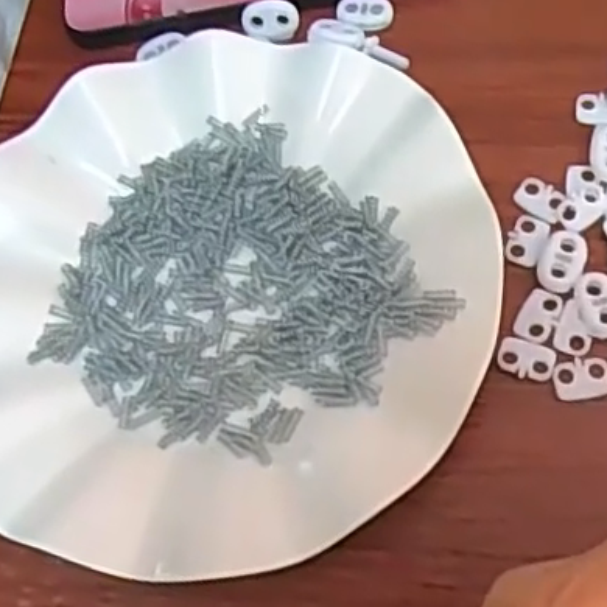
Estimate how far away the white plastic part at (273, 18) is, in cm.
37.4
